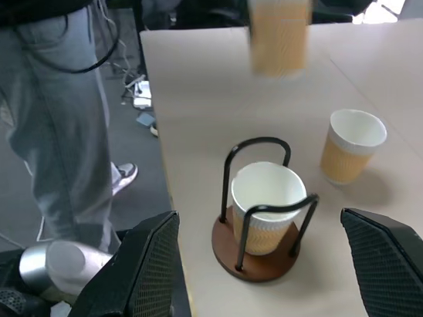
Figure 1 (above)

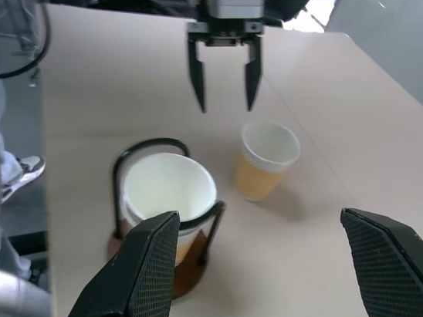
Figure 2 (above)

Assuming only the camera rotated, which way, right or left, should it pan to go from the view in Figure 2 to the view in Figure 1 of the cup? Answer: left
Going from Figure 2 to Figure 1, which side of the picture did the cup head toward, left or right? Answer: right
